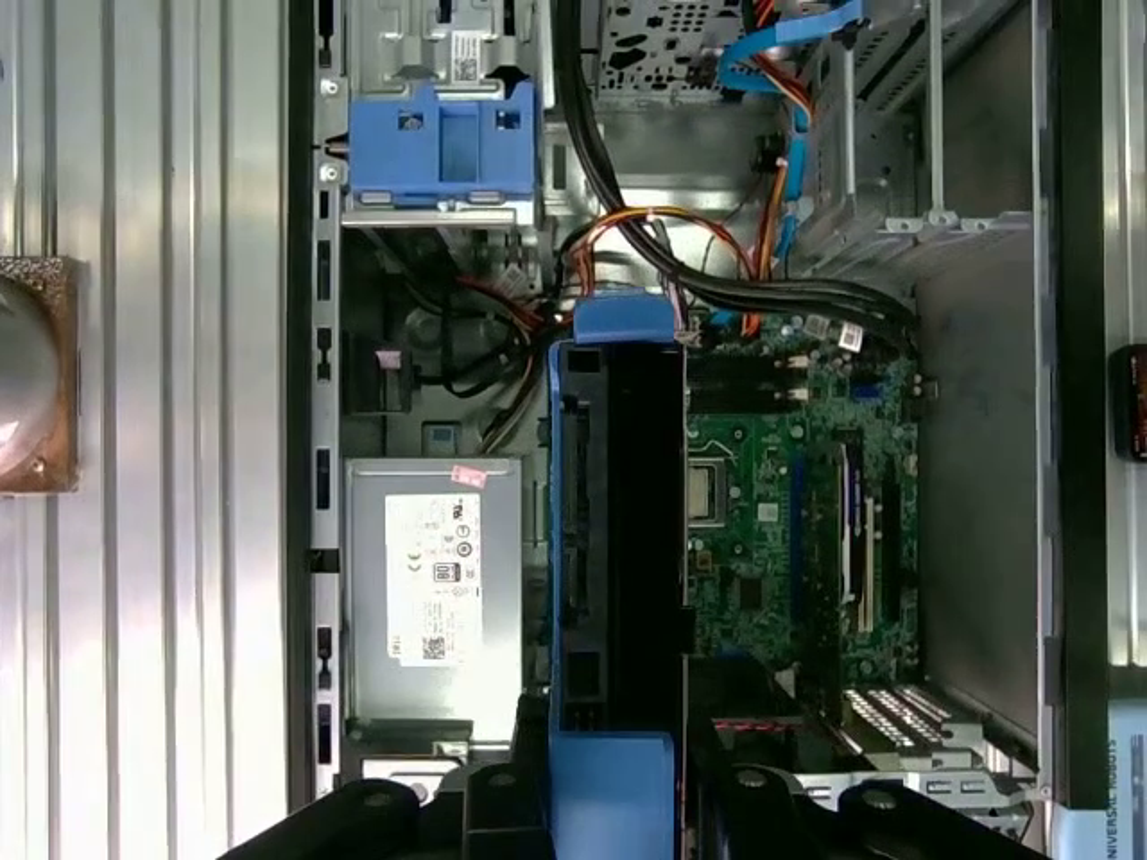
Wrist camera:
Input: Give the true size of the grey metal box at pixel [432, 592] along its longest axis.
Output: My estimate is 11.7 cm.
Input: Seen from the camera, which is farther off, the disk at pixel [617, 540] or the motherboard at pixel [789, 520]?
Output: The motherboard, by depth.
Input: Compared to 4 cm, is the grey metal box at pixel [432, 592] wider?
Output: yes
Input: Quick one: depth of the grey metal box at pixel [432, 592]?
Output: Looks like 31.9 cm.
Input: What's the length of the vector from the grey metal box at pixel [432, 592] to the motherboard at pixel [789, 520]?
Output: 24.9 cm or so.
